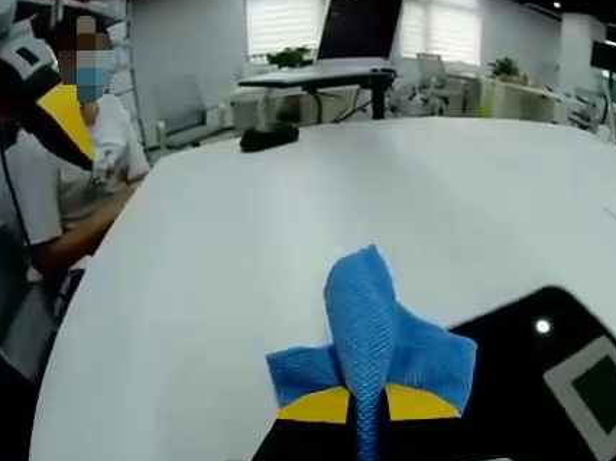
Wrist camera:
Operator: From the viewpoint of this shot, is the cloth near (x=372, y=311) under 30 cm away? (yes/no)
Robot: yes
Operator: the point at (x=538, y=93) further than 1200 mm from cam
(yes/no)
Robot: yes
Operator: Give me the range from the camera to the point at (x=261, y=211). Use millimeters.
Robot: 291 mm
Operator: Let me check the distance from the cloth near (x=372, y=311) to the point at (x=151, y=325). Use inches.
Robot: 5.8 in
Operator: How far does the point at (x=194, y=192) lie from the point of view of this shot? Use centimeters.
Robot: 35.8 cm
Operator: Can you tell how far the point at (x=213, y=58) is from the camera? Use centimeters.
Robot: 374.5 cm
